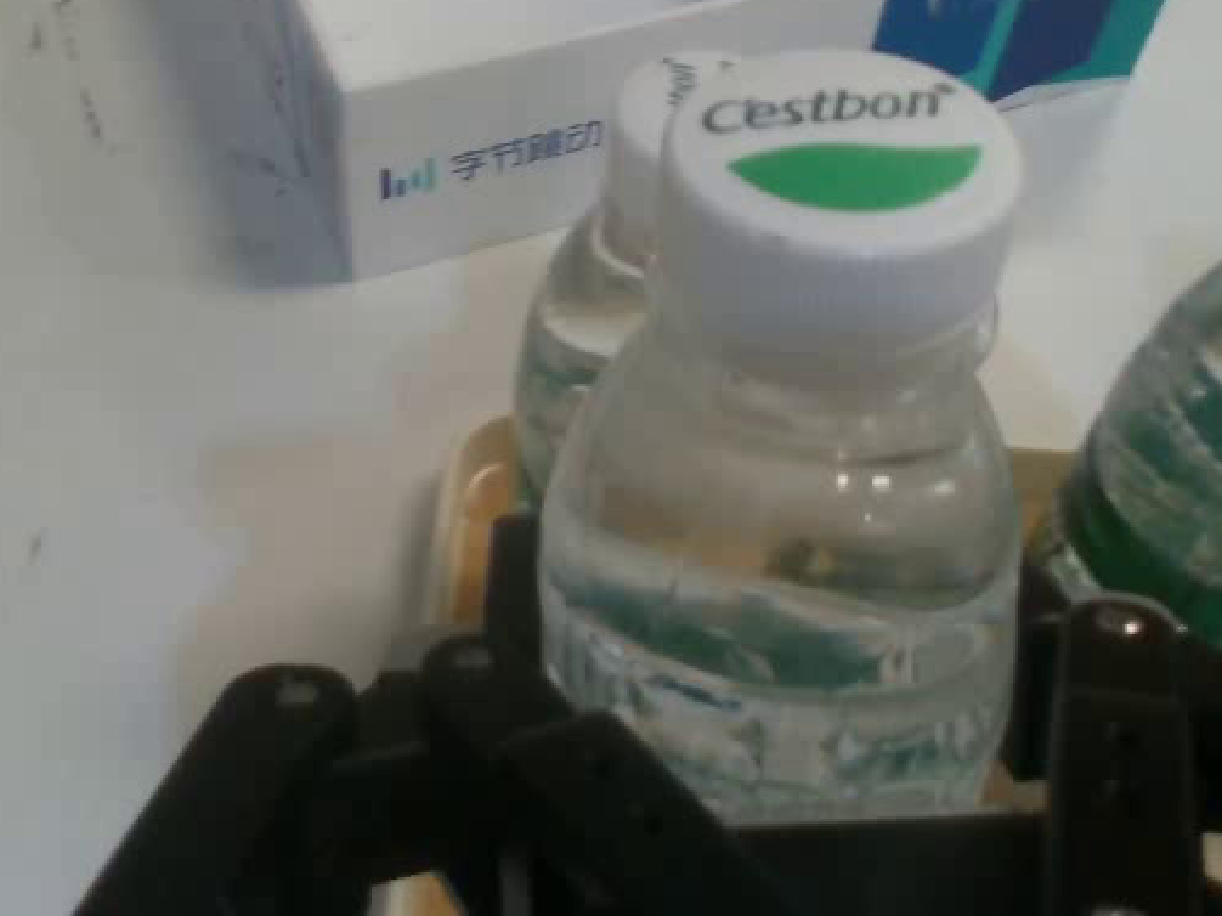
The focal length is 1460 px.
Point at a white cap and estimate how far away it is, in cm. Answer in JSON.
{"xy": [659, 83], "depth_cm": 25.2}
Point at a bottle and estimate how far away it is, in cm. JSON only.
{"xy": [778, 550], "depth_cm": 14.7}
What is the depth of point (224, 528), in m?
0.414
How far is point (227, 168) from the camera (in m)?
0.507
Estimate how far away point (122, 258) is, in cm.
47.9
